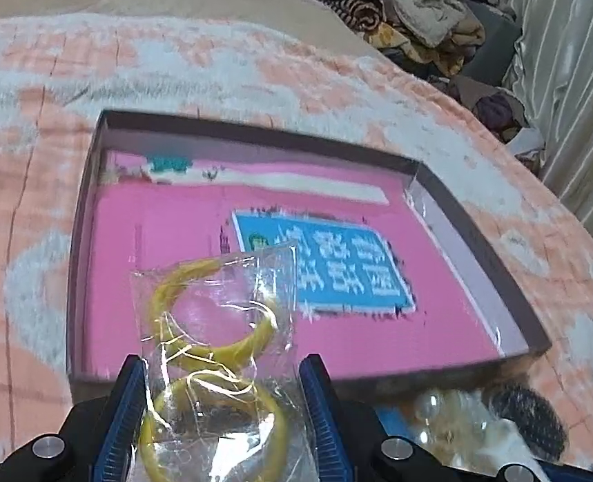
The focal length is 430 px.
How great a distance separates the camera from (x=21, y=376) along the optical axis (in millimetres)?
157

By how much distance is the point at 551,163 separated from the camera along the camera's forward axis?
5.180 ft

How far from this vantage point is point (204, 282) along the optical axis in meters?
0.129

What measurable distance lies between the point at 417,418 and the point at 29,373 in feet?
0.651

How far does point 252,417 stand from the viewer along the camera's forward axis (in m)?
0.107

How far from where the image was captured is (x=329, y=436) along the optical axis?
8.5cm

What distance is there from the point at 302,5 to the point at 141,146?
1141 mm

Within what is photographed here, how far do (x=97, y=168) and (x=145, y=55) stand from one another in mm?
296

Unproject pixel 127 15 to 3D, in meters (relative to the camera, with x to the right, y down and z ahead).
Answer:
(-0.288, -0.418, 0.652)

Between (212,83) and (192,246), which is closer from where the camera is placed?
(192,246)

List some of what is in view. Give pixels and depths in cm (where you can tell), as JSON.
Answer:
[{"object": "open box", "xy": [476, 254], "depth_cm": 34.3}, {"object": "clear plastic bag", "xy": [213, 309]}]

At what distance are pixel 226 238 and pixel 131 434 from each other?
19.2 cm

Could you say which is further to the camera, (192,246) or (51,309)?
(192,246)

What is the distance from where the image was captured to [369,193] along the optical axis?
39.3 cm

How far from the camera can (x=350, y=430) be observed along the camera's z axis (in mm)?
85

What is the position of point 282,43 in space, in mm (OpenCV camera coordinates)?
(-13, -354, 710)

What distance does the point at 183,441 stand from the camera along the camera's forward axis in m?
0.099

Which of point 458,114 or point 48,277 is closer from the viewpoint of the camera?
point 48,277
